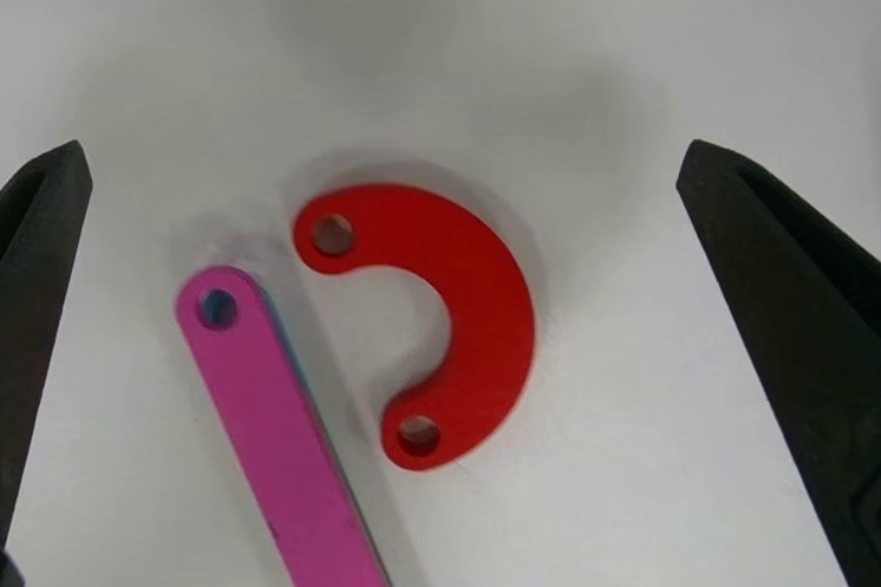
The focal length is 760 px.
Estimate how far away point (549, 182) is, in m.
0.17
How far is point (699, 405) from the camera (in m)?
0.17
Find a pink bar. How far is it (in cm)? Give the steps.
Pixel: (253, 383)
Edges: (241, 463), (320, 428)
Apparent size = √((320 − 241)² + (463 − 428)²) = 86 px
Actual size ≈ 2.0 cm
Distance from the camera = focal length × actual size / apparent size = 760 × 2.0 / 86 = 17.7 cm
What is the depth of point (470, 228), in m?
0.17
